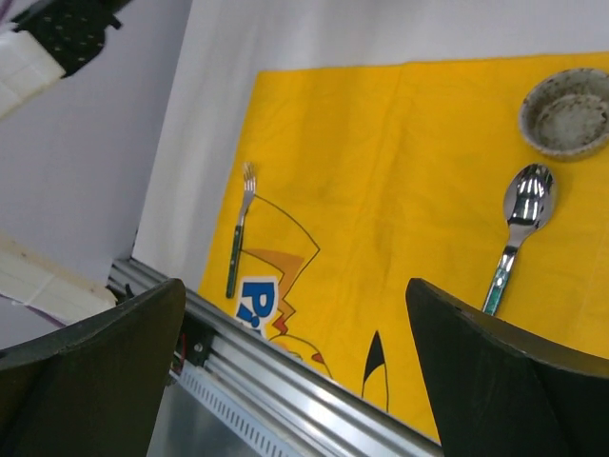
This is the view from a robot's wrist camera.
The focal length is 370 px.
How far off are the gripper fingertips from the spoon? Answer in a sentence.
The spoon is located 27.2 cm from the end effector's fingertips.

